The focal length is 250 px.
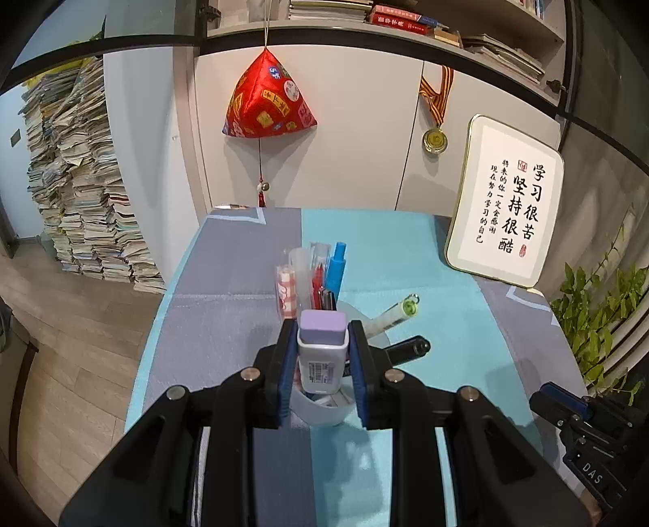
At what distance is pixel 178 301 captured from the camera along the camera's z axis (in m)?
0.265

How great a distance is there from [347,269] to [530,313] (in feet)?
0.975

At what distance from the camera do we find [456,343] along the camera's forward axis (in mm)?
251

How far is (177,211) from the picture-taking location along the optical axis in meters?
0.579

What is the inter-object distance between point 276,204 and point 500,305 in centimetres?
57.2

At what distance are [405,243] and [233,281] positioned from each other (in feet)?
0.848

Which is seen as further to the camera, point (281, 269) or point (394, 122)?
point (394, 122)

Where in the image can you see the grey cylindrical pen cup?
(321, 410)

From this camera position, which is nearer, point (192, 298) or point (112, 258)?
point (192, 298)

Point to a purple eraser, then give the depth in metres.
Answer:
[323, 328], 0.109 metres

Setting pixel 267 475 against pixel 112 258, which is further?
pixel 112 258

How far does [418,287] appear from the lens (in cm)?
31.2

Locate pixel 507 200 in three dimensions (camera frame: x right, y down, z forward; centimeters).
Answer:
(27.0, -9.6, 29.0)

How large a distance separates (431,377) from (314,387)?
0.504 ft

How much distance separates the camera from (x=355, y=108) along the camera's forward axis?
0.476 metres

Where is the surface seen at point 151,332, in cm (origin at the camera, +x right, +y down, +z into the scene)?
(-20.2, 7.8, 22.9)

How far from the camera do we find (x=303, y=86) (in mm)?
436

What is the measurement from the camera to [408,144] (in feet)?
1.756

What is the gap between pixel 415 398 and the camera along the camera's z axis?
0.066 m
